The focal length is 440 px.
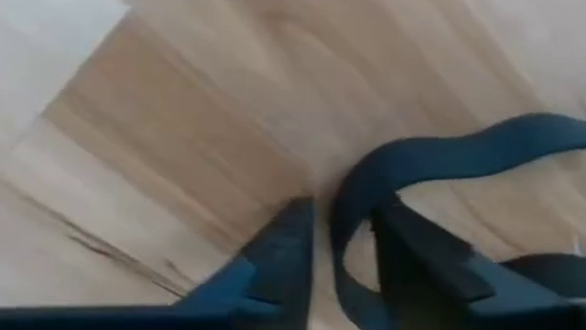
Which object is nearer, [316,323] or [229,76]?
[229,76]

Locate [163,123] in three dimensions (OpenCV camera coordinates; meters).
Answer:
(-0.028, -0.009, 0.096)

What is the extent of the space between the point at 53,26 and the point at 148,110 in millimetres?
24

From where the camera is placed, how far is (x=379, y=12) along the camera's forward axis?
0.087 m

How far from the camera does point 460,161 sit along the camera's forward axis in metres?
0.099

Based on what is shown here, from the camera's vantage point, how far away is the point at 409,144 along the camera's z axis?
100 millimetres

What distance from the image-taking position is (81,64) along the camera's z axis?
0.089m

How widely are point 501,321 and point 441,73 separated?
0.057 metres

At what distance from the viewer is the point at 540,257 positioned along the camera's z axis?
11.5 centimetres

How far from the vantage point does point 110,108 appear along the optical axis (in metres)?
0.094

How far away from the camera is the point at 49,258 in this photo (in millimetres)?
111

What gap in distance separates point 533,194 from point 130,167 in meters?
0.097

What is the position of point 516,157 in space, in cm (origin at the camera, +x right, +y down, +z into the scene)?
(5.1, -0.2, 9.8)

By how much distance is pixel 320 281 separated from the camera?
118 mm

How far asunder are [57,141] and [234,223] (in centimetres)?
4.4

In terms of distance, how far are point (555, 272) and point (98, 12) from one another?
0.124 m

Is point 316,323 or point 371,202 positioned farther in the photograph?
point 316,323

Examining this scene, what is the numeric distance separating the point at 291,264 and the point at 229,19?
49 millimetres

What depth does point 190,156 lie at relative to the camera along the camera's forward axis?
0.328ft

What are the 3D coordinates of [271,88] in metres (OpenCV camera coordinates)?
(-0.005, -0.016, 0.093)
